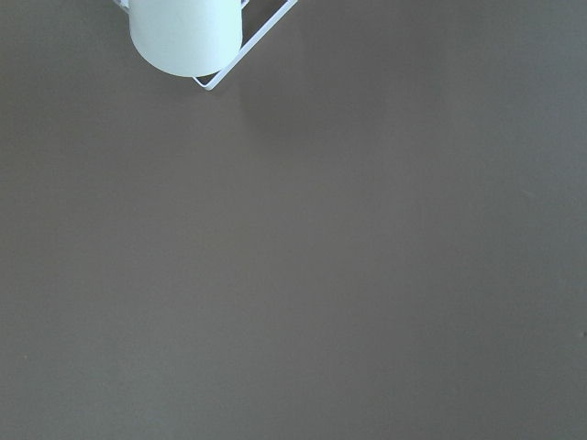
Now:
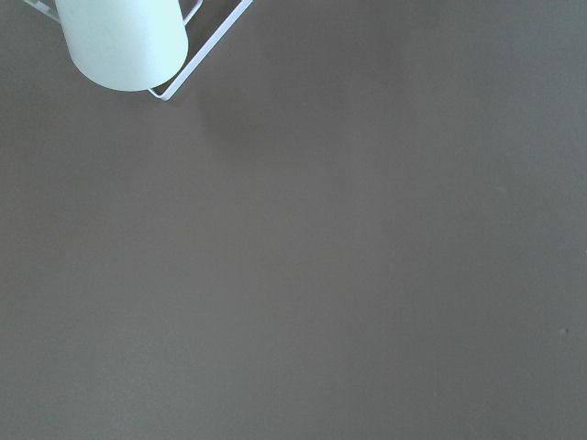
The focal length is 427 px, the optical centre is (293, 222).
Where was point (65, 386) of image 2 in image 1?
[80, 377]
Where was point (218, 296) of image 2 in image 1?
[224, 296]
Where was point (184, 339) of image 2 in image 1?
[192, 335]
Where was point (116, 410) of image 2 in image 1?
[127, 400]
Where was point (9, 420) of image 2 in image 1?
[26, 409]
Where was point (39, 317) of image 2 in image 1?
[60, 313]
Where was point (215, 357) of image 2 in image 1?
[220, 353]
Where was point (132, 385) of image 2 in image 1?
[142, 377]
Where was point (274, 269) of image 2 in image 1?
[275, 273]
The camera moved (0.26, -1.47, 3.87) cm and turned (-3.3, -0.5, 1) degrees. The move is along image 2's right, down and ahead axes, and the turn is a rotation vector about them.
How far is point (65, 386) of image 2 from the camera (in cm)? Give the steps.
Same point in image 1: (80, 377)
Lens distortion: small
Corrected for the turn = (80, 377) rotated by (3.3, 0.5, -1) degrees = (91, 353)
Disparity in y = 353 - 386 = -33 px
Pixels from centre = 353 - 222 = 131 px
Depth = (focal length * move down - pixels from centre * move ahead) / disparity = (427 * (-1.47) - 131 * 3.87) / (-33) = (-627.69 - 506.97) / (-33) = -1134.66 / (-33) = 34.4 cm
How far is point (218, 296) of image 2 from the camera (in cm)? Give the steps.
Same point in image 1: (224, 296)
Lens distortion: small
Corrected for the turn = (224, 296) rotated by (3.3, 0.5, -1) degrees = (229, 272)
Disparity in y = 272 - 296 = -24 px
Pixels from centre = 272 - 222 = 50 px
Depth = (focal length * move down - pixels from centre * move ahead) / disparity = (427 * (-1.47) - 50 * 3.87) / (-24) = (-627.69 - 193.5) / (-24) = -821.19 / (-24) = 34.2 cm
